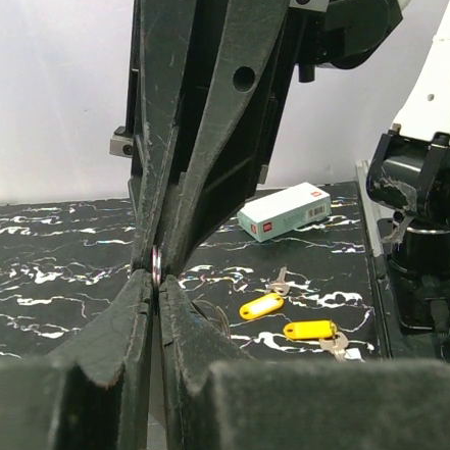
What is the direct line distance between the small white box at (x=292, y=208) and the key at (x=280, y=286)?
13.0 cm
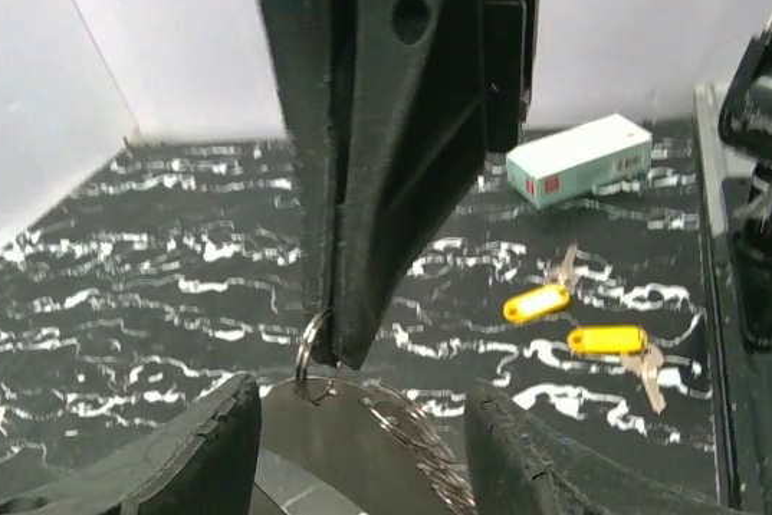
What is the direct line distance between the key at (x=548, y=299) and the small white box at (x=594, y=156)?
16.5 cm
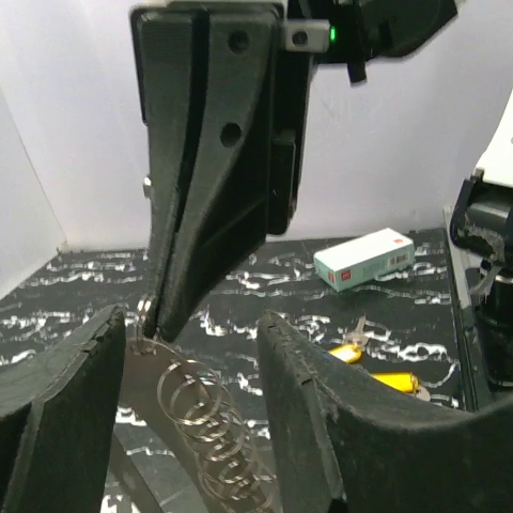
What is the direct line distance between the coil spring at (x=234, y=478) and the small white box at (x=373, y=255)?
46.7 cm
